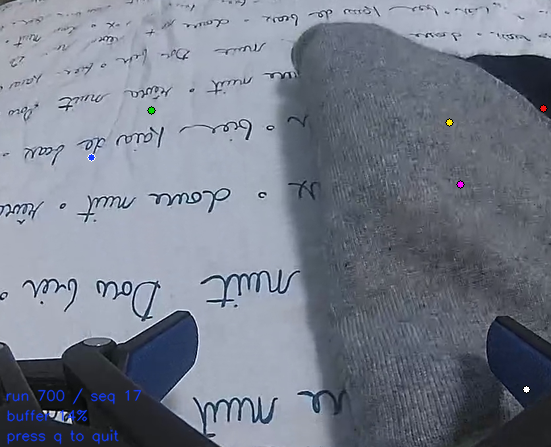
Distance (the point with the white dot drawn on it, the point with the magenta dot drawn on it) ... 5.0 in.
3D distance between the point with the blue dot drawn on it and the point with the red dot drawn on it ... 11.7 in.
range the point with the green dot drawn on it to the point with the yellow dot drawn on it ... 8.9 in.
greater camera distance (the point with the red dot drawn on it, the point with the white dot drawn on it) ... The point with the red dot drawn on it.
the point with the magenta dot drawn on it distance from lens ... 8.4 in.
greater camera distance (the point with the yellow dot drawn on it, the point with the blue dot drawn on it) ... The point with the blue dot drawn on it.
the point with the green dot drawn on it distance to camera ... 14.2 in.
